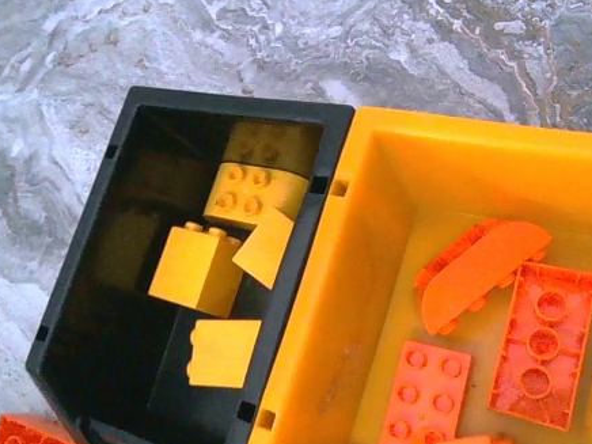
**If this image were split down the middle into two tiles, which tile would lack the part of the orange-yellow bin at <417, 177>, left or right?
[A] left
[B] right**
A

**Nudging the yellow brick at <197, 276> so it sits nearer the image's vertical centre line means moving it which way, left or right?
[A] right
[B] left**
A

